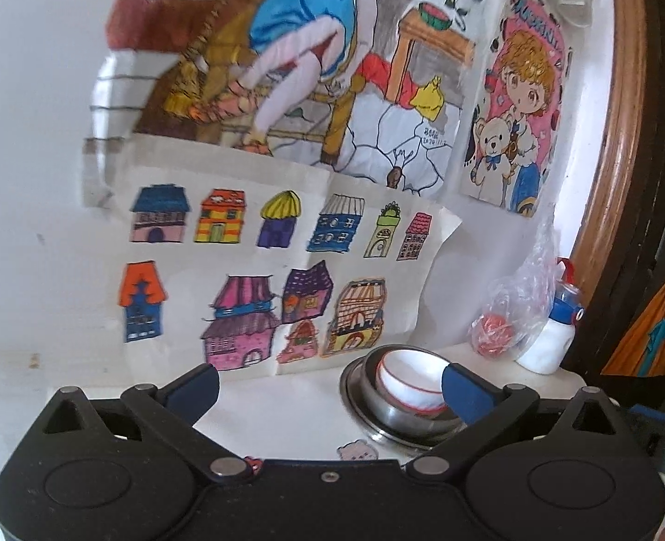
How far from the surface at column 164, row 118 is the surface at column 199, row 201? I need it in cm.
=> I'd say 7.6 centimeters.
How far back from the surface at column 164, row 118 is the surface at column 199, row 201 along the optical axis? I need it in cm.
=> Around 4.3 centimeters, I think.
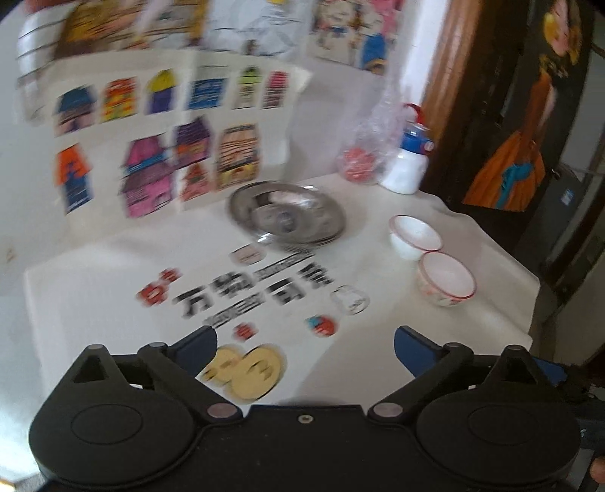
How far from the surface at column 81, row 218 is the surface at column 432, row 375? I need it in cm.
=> I'd say 38.8 centimeters.
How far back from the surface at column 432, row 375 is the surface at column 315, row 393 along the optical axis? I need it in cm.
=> Around 16.0 centimeters, I think.
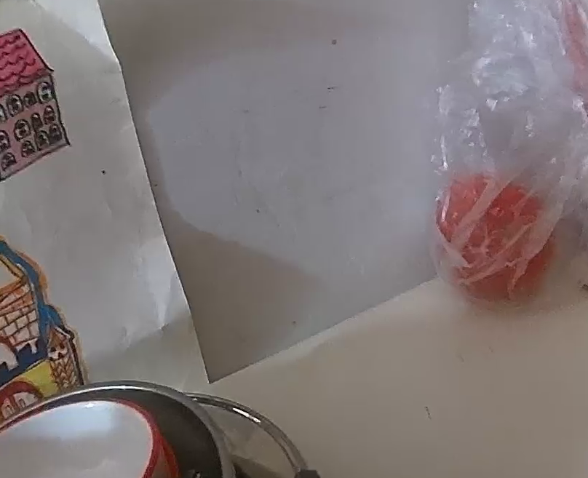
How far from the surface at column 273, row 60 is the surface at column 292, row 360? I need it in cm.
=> I'd say 16.2 centimeters.
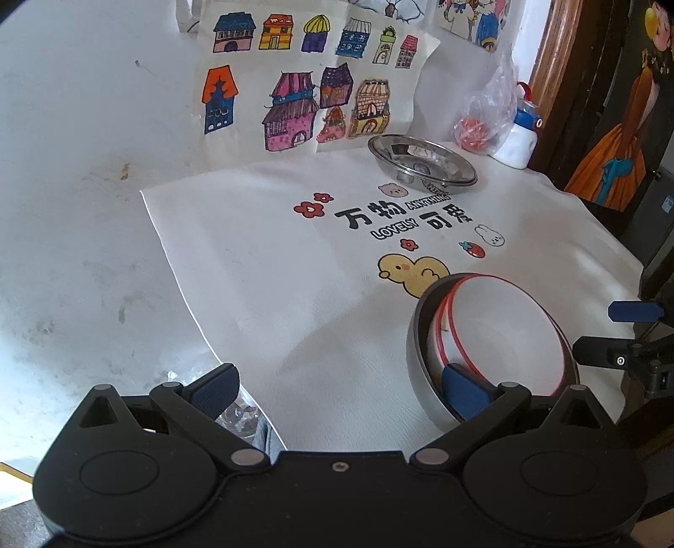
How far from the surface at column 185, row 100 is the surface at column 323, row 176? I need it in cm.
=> I'd say 19.8 centimeters.
